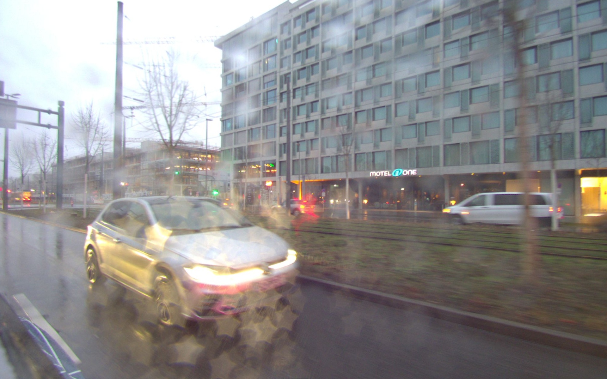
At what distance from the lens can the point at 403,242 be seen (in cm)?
884

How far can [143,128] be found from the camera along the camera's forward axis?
409 inches

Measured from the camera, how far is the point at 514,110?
31.3 m

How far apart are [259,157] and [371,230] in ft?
157

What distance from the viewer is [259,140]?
58400 mm

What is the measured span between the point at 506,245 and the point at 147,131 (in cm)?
1104

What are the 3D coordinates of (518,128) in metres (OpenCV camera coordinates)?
(21.40, -5.74, 30.77)

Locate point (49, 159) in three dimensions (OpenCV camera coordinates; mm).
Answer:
(-19279, -2169, 24404)

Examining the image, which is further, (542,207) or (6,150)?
(6,150)

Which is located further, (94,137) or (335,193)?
(335,193)

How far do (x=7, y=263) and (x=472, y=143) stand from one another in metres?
37.1

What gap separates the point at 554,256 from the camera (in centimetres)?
671

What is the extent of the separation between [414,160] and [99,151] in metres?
31.8

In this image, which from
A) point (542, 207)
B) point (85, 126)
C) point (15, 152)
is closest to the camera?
point (542, 207)

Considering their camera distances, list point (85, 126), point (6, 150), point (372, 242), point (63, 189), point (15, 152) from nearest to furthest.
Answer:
1. point (372, 242)
2. point (85, 126)
3. point (63, 189)
4. point (15, 152)
5. point (6, 150)

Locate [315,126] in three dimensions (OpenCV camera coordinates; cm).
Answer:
(262, -906, 4764)

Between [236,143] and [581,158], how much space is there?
52.0 m

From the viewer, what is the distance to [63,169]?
68.6 feet

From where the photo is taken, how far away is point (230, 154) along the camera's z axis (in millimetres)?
64521

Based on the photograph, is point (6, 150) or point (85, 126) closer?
point (85, 126)

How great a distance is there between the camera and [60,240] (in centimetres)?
1049

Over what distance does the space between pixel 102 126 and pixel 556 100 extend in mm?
22840

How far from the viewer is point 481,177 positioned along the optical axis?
1367 inches
